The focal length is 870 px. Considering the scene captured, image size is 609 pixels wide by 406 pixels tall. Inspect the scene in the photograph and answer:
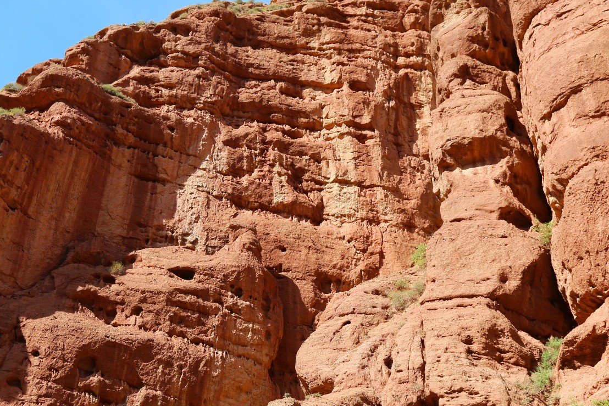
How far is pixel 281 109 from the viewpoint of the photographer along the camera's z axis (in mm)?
28112

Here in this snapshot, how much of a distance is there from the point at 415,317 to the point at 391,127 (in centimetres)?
1055

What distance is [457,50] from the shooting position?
23.4m

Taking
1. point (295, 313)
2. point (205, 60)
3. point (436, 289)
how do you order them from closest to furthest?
point (436, 289), point (295, 313), point (205, 60)

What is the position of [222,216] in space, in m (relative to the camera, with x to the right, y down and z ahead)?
(-2.39, 0.38, 25.22)

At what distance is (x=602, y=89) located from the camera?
61.1 feet

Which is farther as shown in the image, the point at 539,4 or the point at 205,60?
the point at 205,60

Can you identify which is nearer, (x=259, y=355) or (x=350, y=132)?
(x=259, y=355)

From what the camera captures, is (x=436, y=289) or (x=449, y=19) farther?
(x=449, y=19)

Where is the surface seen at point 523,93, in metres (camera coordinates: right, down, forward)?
(5.05, -2.53, 21.17)

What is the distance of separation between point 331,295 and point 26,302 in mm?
8354

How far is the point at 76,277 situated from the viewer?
22049 mm

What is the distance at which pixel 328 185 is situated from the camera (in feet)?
87.7

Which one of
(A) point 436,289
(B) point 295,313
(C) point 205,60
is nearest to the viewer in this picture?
(A) point 436,289

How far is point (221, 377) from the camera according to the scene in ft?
69.0

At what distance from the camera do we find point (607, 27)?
63.6 ft

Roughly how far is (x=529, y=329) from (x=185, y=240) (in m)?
10.2

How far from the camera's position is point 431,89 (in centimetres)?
2910

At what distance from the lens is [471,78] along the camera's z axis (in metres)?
22.9

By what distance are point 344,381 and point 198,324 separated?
4.86 meters

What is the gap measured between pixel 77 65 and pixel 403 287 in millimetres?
12341

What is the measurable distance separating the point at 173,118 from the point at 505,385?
553 inches

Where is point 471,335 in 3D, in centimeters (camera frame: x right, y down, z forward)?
(325, 261, 1747)
